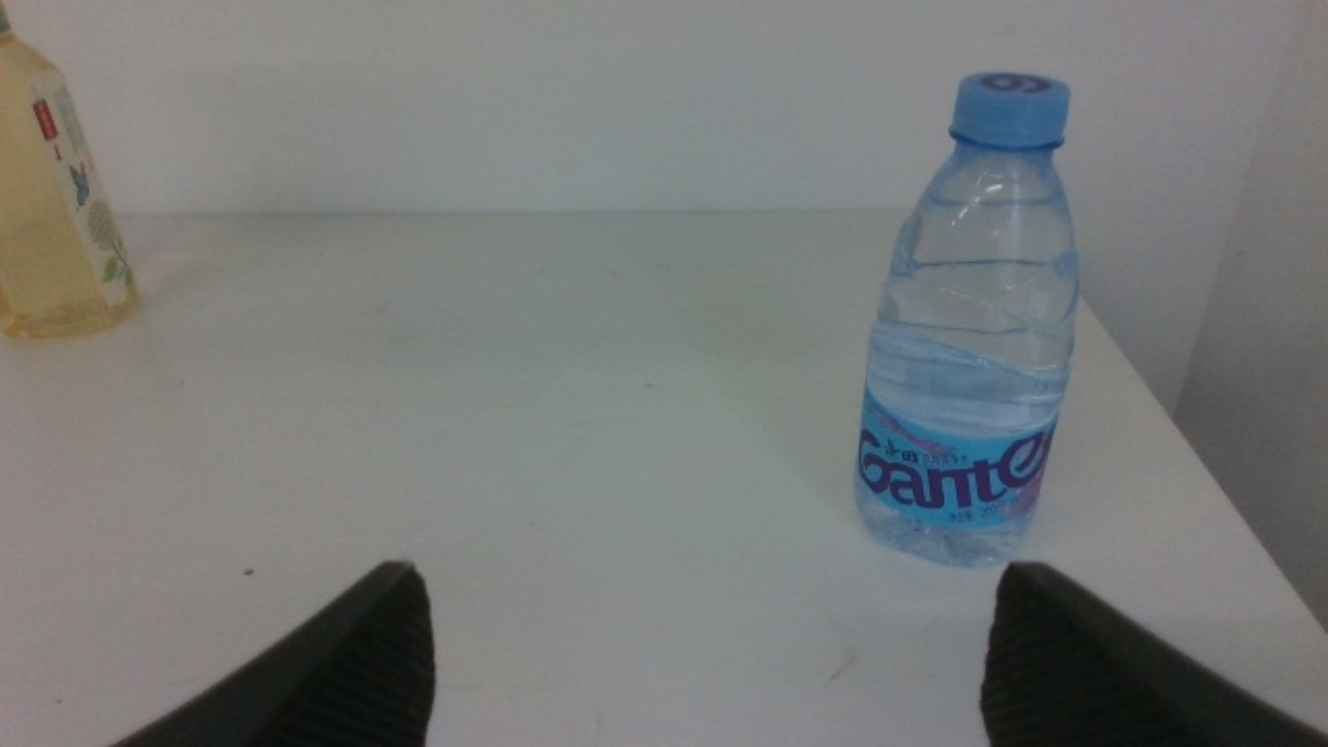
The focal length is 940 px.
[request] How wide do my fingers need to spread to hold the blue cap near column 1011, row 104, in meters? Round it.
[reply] About 0.03 m.
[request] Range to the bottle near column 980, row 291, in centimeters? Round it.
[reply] About 29 cm.
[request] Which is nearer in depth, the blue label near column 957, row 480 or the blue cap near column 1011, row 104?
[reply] The blue cap.
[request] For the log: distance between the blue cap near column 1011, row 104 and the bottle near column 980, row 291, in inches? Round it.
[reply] About 2 in.
